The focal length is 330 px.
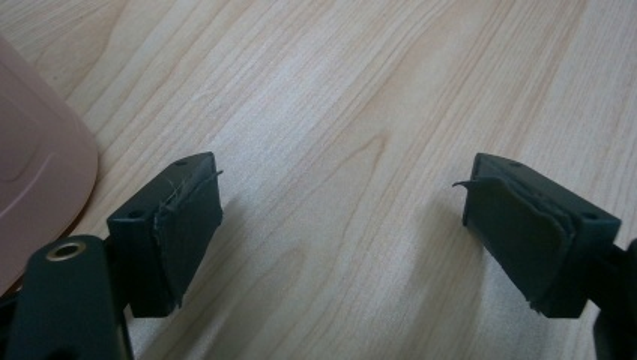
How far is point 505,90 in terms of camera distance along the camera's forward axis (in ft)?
0.409

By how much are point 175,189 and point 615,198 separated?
134mm

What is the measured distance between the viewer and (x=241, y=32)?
0.136 metres

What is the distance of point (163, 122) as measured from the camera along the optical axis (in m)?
0.117

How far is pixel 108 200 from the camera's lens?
0.344 ft

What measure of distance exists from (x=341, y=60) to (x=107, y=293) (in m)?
0.111

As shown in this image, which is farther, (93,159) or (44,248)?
(93,159)

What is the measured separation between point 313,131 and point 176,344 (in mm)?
77

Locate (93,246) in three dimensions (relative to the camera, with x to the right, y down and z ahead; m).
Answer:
(-0.043, 0.013, 0.061)

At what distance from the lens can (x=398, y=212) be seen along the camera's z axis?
0.104 metres

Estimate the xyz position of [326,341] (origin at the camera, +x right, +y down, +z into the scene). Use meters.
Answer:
(0.002, 0.044, 0.089)

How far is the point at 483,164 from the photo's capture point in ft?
0.280

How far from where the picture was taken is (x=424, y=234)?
101mm

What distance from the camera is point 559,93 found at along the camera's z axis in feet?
0.408

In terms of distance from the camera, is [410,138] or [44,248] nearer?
[44,248]

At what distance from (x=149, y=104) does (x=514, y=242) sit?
125 mm

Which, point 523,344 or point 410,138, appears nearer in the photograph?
point 523,344

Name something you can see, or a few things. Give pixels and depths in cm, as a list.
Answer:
- pink basket (33,164): 8.0 cm
